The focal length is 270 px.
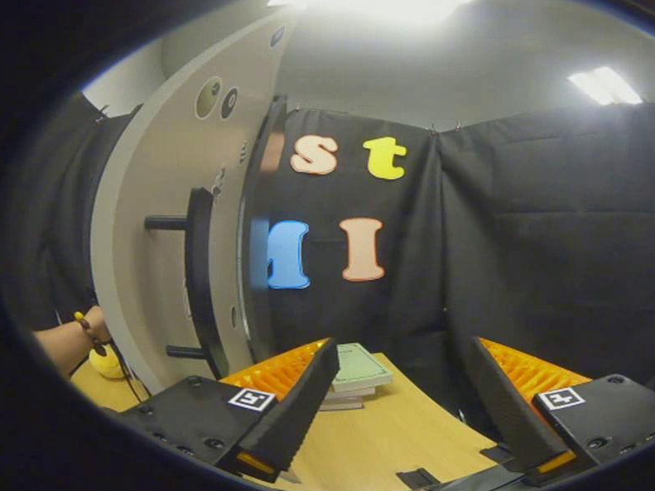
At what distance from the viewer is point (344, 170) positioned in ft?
3.30

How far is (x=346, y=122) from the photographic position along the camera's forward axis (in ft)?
3.40

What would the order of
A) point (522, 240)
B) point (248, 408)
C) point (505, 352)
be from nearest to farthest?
1. point (248, 408)
2. point (505, 352)
3. point (522, 240)

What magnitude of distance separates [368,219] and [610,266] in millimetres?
828

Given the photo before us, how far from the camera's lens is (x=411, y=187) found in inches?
40.39

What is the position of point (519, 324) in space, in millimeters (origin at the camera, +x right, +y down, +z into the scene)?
(574, 267, 644)

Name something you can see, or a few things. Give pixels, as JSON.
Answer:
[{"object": "cabinet door", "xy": [153, 220]}, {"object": "wooden table", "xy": [385, 435]}]

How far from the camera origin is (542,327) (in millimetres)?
575

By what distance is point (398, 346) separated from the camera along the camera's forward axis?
39.06 inches

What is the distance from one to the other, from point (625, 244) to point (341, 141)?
3.447ft

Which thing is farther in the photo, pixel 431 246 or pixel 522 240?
pixel 431 246

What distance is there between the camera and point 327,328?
982 mm

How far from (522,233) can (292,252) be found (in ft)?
2.50

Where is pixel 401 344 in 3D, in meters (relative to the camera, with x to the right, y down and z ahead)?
(0.281, 0.444, 0.990)

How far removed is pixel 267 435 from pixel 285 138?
1073mm

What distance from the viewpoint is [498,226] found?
0.75 meters

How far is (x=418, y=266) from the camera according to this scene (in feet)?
3.22

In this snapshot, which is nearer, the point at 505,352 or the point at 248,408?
the point at 248,408
